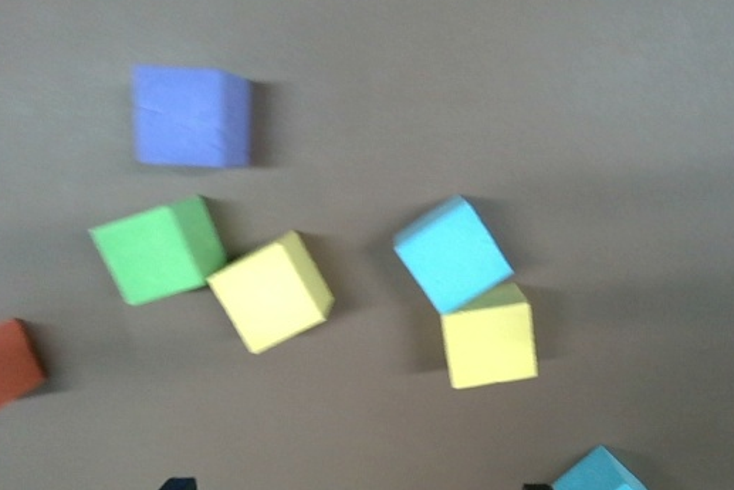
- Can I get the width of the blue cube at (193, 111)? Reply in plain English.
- Close to 7.9 cm.
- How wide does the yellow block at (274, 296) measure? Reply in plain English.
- I'd estimate 7.6 cm.
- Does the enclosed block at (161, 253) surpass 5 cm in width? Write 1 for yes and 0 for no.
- 1
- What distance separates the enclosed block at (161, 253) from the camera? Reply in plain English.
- 38.5 cm or so.
